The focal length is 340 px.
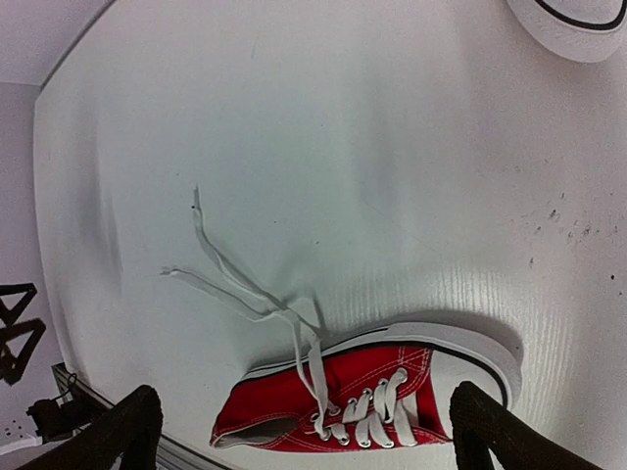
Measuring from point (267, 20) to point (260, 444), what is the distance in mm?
363

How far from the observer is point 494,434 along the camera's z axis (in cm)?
6.8

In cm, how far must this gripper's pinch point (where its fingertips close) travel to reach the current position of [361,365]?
13.5

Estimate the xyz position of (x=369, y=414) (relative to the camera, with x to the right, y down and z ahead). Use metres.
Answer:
(0.043, 0.120, 0.203)

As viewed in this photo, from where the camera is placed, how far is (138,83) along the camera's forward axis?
1.195ft

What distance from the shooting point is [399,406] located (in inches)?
7.53

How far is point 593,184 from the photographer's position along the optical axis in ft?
0.51

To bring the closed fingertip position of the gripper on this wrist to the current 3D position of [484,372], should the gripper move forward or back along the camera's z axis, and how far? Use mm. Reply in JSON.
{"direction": "forward", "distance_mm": 81}

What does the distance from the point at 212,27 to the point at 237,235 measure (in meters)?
0.21

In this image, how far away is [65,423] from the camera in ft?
1.62

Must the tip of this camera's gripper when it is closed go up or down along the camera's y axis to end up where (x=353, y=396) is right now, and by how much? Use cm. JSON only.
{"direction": "down", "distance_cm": 6.3}

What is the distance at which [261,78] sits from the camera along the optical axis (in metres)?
0.27

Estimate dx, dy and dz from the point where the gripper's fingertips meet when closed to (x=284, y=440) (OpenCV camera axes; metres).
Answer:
(-0.019, 0.108, 0.135)

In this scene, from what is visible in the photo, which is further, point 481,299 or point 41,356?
point 41,356

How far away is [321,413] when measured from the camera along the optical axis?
80 mm

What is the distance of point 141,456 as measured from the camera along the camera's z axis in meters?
0.08

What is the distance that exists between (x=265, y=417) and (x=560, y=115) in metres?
0.31

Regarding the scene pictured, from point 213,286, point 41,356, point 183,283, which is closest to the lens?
point 213,286

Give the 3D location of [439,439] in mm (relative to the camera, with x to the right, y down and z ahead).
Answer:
(85, 130, 177)

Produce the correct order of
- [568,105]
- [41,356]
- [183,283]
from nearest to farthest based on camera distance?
[568,105], [183,283], [41,356]

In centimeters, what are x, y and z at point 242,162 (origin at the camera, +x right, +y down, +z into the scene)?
(-5.6, -6.4, 28.8)

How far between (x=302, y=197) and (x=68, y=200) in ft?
1.68

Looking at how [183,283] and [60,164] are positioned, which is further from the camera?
[60,164]

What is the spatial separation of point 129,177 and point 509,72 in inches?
16.43

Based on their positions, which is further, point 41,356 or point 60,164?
point 41,356

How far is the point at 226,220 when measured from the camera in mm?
305

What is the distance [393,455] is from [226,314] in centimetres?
20.6
